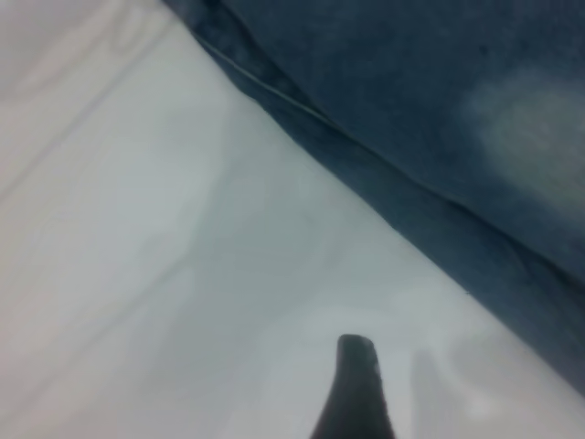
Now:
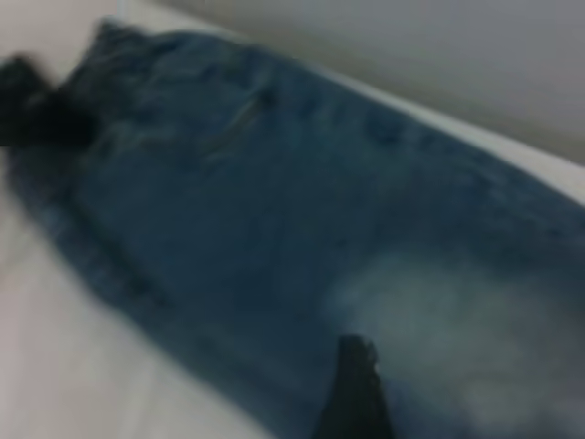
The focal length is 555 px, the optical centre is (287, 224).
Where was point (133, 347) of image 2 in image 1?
[257, 136]
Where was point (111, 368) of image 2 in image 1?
[237, 152]
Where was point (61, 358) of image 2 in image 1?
[192, 138]
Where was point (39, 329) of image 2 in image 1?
[173, 110]
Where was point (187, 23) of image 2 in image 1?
out of view
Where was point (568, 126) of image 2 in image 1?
out of view
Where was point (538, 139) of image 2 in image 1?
out of view
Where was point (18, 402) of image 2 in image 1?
[154, 170]
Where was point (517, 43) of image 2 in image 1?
out of view
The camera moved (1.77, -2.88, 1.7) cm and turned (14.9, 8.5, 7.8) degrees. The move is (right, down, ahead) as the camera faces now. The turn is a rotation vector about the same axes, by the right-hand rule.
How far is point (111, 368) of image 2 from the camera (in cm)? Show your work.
In image 1: (237, 152)
Lens distortion: small
Without the rotation = (237, 152) rotated by (-14.9, -8.5, -7.8) degrees = (152, 310)
Parallax in y = 310 - 368 = -58 px
Pixels from centre = 310 - 224 = 86 px
Depth = (focal length × move down - pixels from centre × move ahead) / parallax = (555 × (-2.88) - 86 × 1.7) / (-58) = (-1598.4 - 146.2) / (-58) = -1744.6 / (-58) = 30.1 cm
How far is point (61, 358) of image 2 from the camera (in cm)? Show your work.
In image 1: (192, 138)
Lens distortion: small
Without the rotation = (192, 138) rotated by (-14.9, -8.5, -7.8) degrees = (103, 303)
Parallax in y = 303 - 358 = -55 px
Pixels from centre = 303 - 224 = 79 px
Depth = (focal length × move down - pixels from centre × move ahead) / parallax = (555 × (-2.88) - 79 × 1.7) / (-55) = (-1598.4 - 134.3) / (-55) = -1732.7 / (-55) = 31.5 cm
